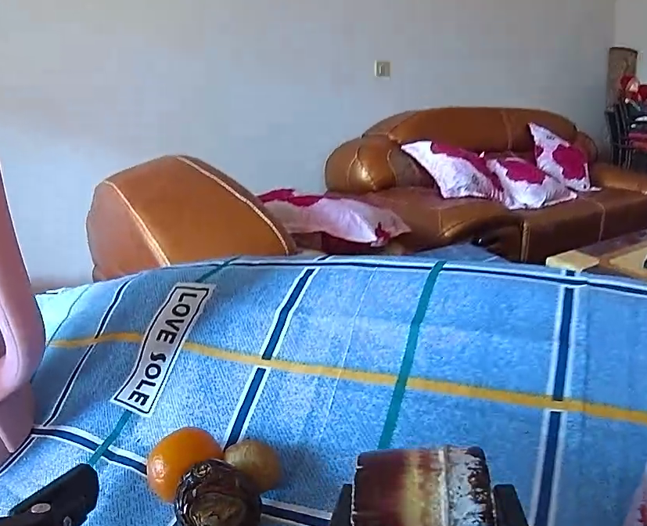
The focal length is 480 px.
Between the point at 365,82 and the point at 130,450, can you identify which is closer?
the point at 130,450

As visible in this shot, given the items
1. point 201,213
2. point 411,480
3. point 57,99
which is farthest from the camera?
point 57,99

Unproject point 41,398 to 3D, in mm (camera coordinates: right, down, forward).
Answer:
(-224, 87, 316)

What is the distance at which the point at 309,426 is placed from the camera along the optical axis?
0.23 metres

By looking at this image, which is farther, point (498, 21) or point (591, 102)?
point (591, 102)

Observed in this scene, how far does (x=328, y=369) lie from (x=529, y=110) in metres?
3.24

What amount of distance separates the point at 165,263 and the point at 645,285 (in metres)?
0.89

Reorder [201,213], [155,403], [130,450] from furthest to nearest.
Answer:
1. [201,213]
2. [155,403]
3. [130,450]

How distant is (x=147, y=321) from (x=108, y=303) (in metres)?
0.07

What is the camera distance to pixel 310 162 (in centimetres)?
253.3

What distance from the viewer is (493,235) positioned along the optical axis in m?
1.91

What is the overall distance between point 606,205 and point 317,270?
2.60m

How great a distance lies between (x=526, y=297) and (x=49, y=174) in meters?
2.17

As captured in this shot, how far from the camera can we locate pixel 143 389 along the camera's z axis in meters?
0.29

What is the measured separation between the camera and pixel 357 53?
2.50 meters

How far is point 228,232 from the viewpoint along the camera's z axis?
3.364ft

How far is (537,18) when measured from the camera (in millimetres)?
3049

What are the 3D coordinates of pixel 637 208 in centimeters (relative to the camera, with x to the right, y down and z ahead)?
(187.1, -43.0, 249.7)

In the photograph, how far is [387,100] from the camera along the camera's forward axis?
266.3 cm

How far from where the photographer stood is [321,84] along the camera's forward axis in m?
2.45

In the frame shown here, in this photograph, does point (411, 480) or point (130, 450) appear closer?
point (411, 480)

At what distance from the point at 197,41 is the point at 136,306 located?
211.3 cm

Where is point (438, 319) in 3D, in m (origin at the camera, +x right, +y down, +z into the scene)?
(0.062, 0.030, 0.255)
